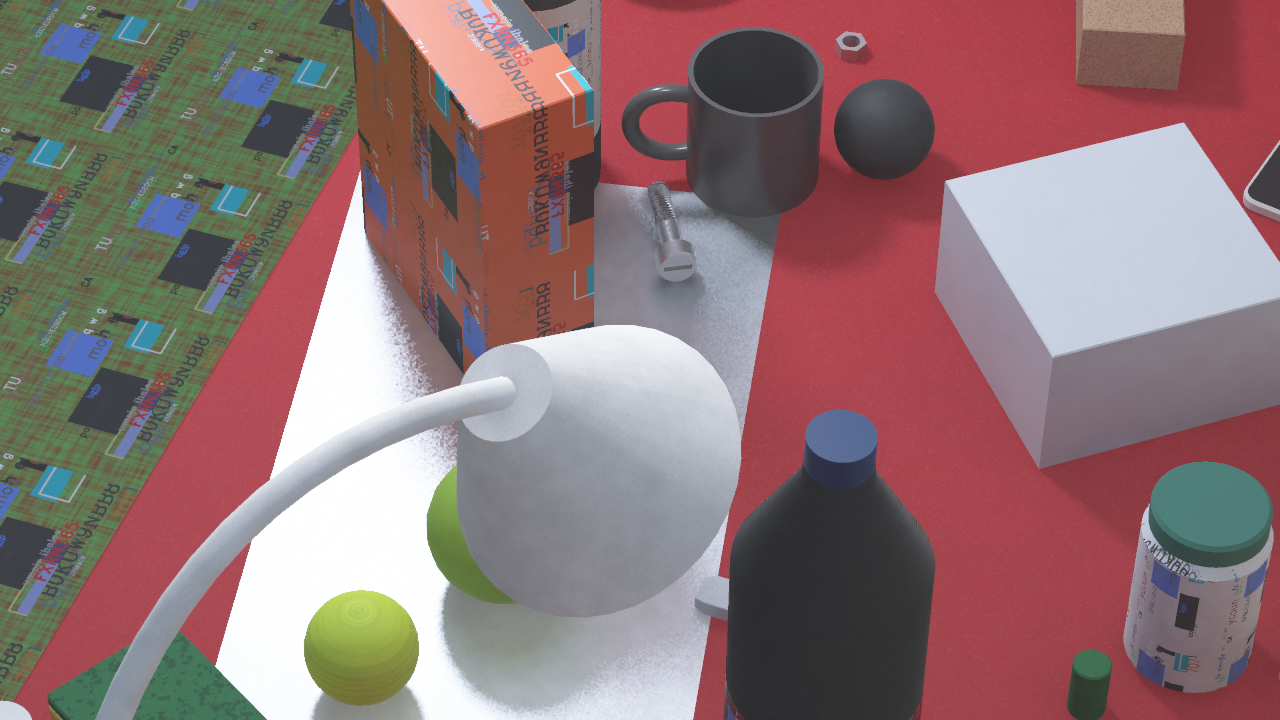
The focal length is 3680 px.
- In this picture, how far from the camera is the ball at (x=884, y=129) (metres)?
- 2.04 meters
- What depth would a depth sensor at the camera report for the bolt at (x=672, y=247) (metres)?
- 2.01 meters
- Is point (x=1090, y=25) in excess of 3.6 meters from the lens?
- no
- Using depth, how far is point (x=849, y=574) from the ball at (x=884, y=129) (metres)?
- 0.55 meters
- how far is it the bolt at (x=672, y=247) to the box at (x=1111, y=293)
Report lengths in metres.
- 0.25 meters
